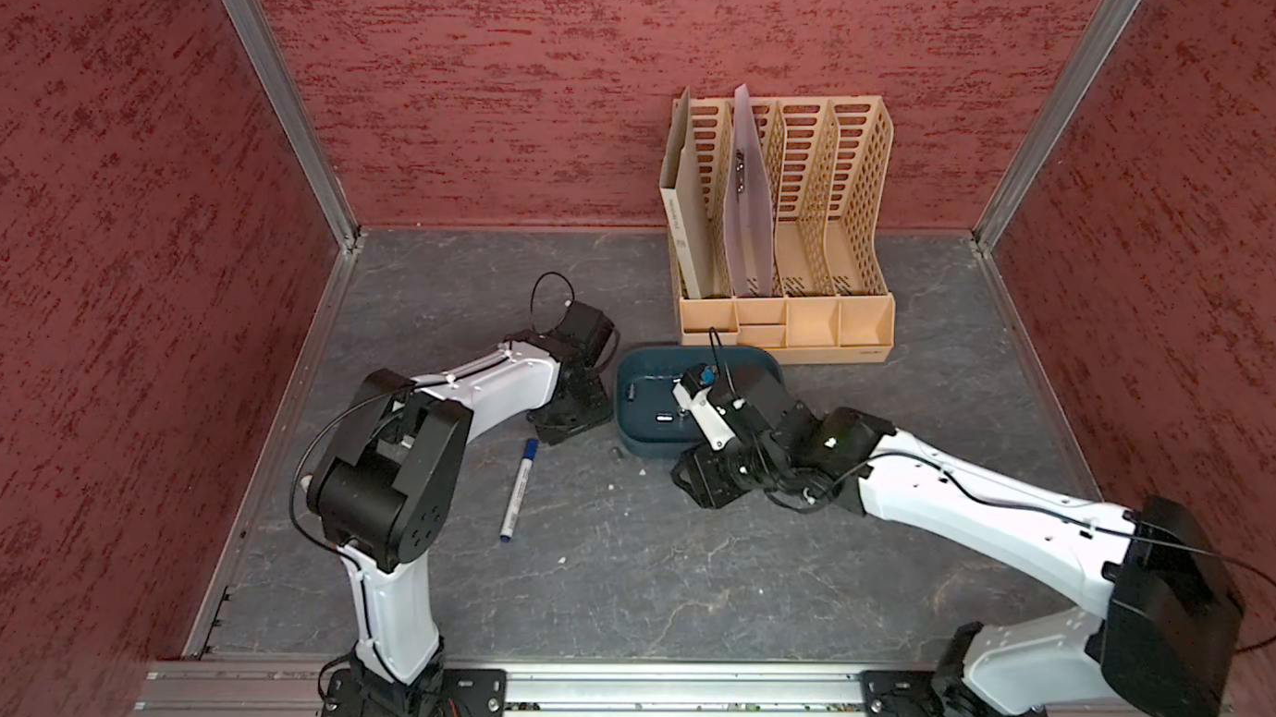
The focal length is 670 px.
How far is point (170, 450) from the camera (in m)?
0.80
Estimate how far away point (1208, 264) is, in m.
0.79
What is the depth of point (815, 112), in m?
1.06
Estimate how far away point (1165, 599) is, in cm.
41.1
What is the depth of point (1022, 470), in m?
0.94
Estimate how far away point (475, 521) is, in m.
0.89
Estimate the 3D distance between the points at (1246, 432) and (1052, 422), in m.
0.29
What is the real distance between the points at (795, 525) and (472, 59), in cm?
80.8
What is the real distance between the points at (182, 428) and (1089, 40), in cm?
132.1
